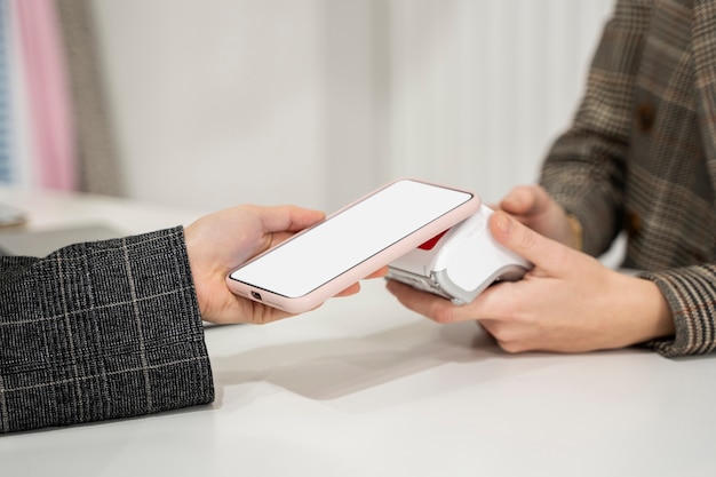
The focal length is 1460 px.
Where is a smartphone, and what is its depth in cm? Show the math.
Location: (350, 245)
Edge pixels: (240, 295), (471, 192)
Size in pixels = √((471 - 240)² + (295 - 192)²) = 253 px
True size ≈ 14.8 cm
Distance = focal length · true size / size in pixels = 1460 · 14.8 / 253 = 85.4 cm
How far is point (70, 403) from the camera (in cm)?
81.4
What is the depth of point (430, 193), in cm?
88.3
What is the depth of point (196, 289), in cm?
85.2
